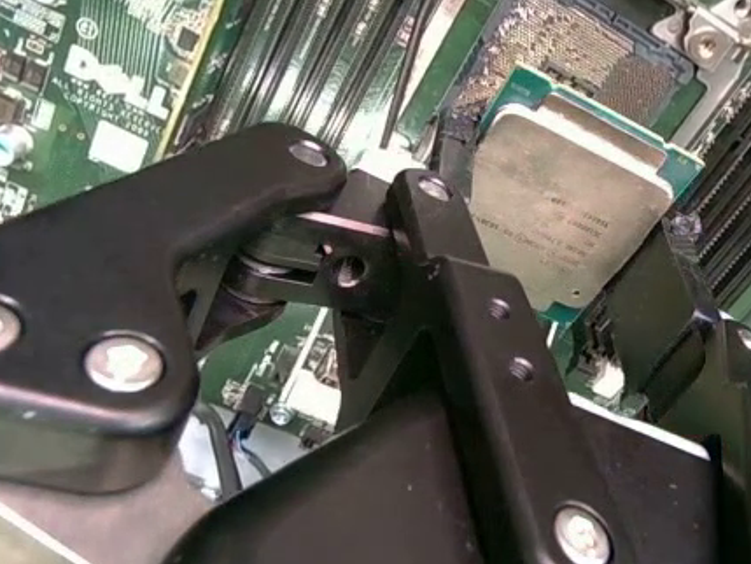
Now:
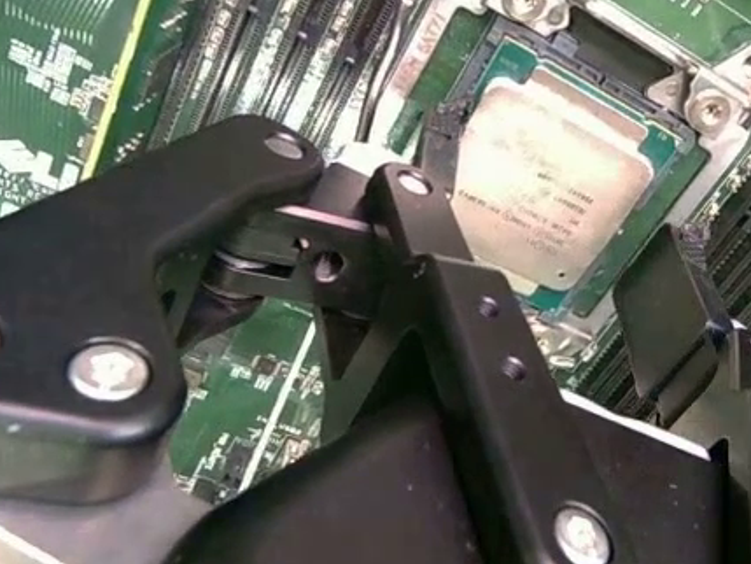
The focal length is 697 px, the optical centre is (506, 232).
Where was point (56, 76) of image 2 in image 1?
[153, 8]
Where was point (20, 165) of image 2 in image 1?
[116, 87]
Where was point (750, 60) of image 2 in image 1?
[740, 3]
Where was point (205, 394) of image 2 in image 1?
hidden
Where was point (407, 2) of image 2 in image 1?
out of view
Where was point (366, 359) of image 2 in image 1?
on the gripper
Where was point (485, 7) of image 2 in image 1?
out of view
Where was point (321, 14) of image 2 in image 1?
out of view
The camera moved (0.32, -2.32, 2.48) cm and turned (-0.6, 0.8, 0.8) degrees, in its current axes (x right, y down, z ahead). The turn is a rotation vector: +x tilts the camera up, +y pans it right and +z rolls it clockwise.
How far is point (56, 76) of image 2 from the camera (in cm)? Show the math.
Same point in image 1: (153, 8)
Lens distortion: small
Corrected for the turn = (153, 8) rotated by (0.6, -0.8, -0.8) degrees = (136, 3)
Parallax in x = 136 - 56 = 80 px
Pixels from centre = 136 - 506 = -370 px
Depth = (focal length × move right - pixels from centre × move ahead) / parallax = (697 × 0.32 - (-370) × 2.48) / 80 = (223.04 - (-917.6)) / 80 = 1140.64 / 80 = 14.3 cm
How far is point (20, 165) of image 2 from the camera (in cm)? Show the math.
Same point in image 1: (116, 87)
Lens distortion: too large to triangulate
Depth by eye ≈ 15.0 cm
